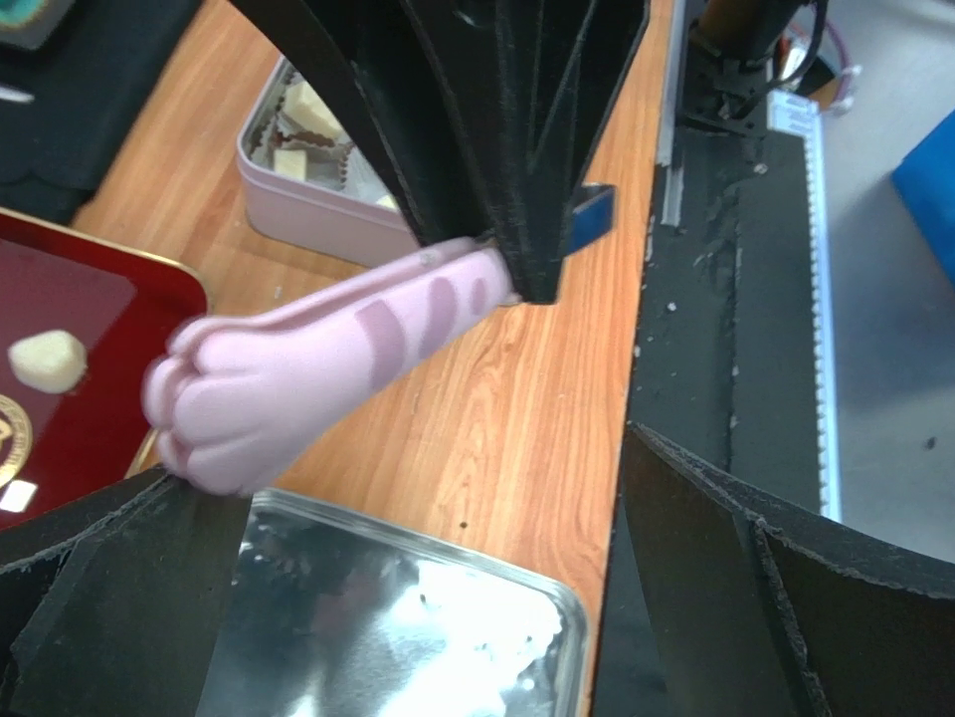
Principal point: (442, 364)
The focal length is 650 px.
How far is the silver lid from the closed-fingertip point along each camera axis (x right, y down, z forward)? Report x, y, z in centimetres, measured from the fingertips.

-2.1, 10.3, 15.1

